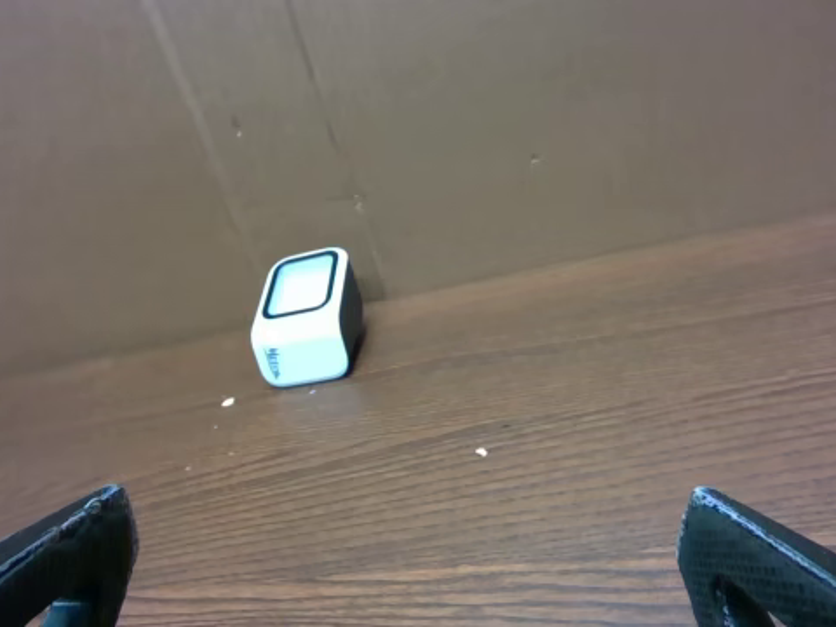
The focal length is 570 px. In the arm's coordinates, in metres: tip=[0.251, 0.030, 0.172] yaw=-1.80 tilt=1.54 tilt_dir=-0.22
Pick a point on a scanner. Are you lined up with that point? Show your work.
Scanner: at (307, 317)
Going straight down, the gripper lands: below the picture
Error right in the picture ≈ -0.132 m
Error up in the picture ≈ 0.392 m
Picture right, in the arm's axes = (cos(yaw), sin(yaw)) = (cos(-1.80), sin(-1.80)) = (-0.227, -0.974)
Picture up, in the arm's axes = (-sin(yaw), cos(yaw)) = (0.974, -0.227)
Move = error right * picture right + error up * picture up = -0.132 * (-0.227, -0.974) + 0.392 * (0.974, -0.227) = (0.412, 0.040) m
Target = tip + move = (0.251, 0.030) + (0.412, 0.040) = (0.663, 0.070) m
Distance to move = sqrt(0.412^2 + 0.040^2) = 0.414 m
Lined up (within 0.02 m)? 0.414 >= 0.02, so no
